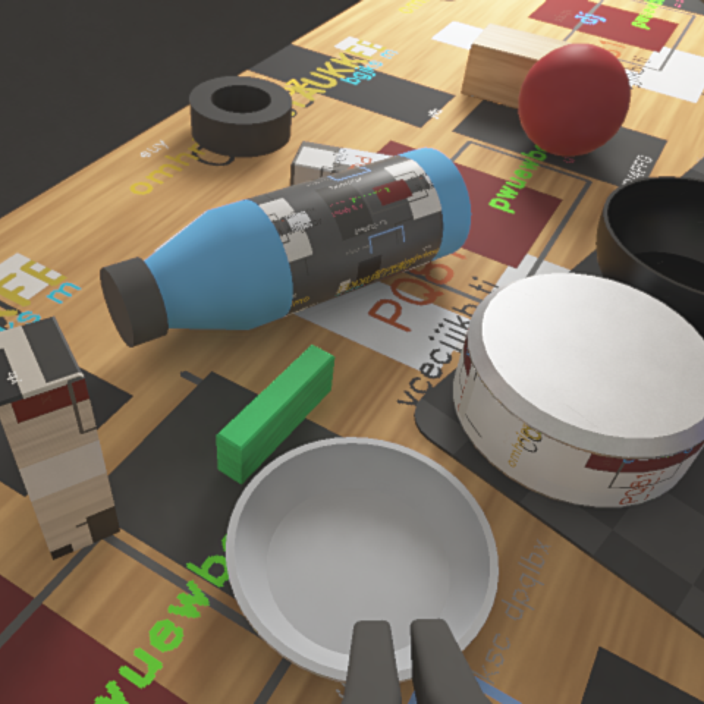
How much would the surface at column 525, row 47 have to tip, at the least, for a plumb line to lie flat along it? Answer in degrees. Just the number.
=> 90
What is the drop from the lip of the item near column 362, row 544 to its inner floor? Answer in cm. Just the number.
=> 1.2
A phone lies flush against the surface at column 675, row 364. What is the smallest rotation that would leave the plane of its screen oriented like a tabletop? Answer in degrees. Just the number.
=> 0
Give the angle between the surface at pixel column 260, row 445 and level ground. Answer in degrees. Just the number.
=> 90
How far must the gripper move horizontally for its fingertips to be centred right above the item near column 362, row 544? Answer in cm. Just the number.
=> 5.5
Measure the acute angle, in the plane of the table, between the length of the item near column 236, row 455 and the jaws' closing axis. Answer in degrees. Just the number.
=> 55
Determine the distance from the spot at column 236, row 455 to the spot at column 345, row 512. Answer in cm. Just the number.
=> 3.9
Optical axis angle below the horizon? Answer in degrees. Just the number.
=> 45
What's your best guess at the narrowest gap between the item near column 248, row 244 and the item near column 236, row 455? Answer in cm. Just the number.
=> 2.1
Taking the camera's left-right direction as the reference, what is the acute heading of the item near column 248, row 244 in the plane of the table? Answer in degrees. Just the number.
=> 34
